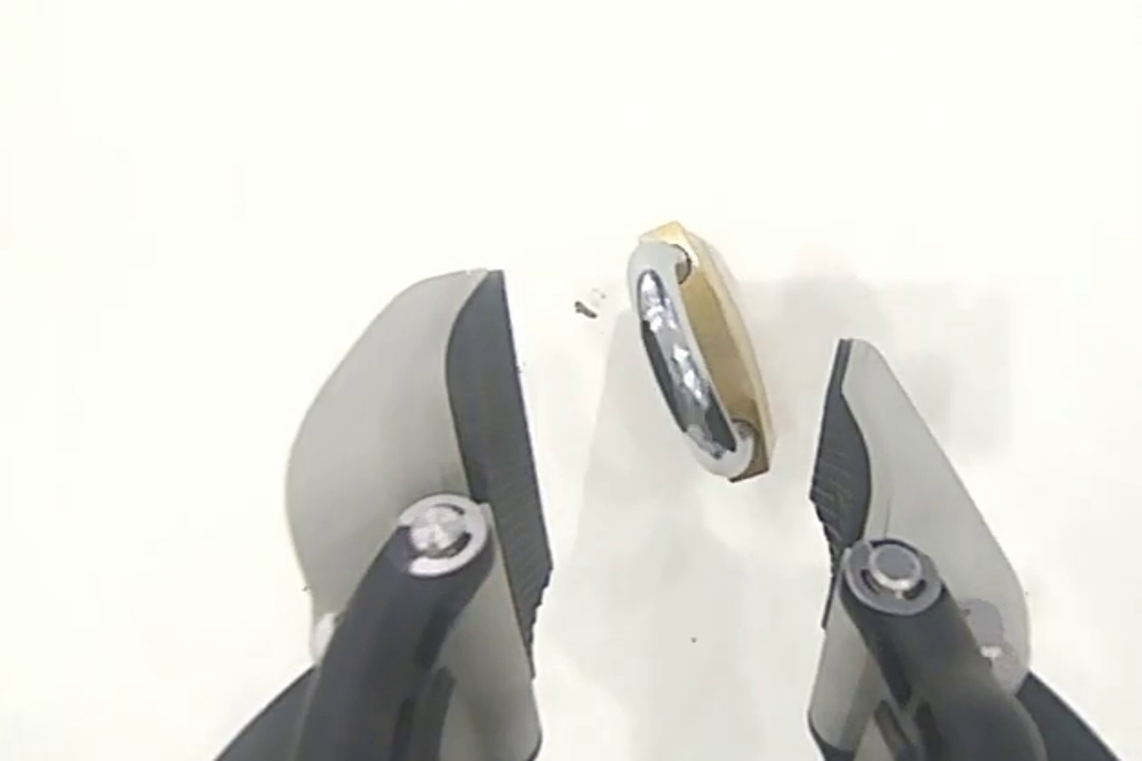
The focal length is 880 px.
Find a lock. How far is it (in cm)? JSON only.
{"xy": [731, 355], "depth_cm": 14.8}
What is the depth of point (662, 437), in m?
0.184
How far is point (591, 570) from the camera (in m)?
0.188
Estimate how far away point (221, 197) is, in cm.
19.3
